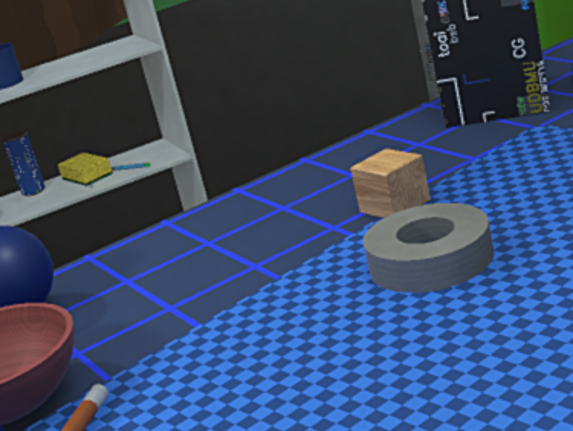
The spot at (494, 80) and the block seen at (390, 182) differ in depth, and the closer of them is the block seen at (390, 182).
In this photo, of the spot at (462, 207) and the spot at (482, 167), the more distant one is the spot at (482, 167).
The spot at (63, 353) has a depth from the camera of 21.6 in.
